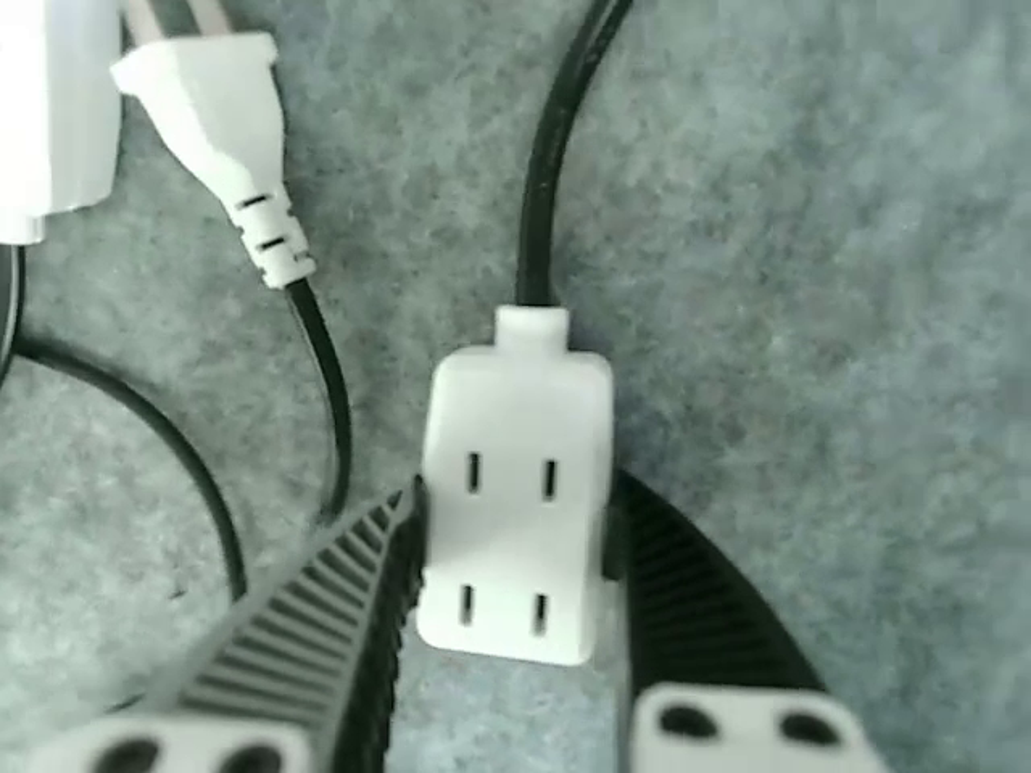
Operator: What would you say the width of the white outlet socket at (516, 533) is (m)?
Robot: 0.029 metres.
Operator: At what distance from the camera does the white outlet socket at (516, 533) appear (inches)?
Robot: 4.5 inches.
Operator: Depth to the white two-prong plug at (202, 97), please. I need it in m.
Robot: 0.107 metres.
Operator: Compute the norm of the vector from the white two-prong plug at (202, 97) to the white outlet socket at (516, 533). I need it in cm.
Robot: 8.0 centimetres.
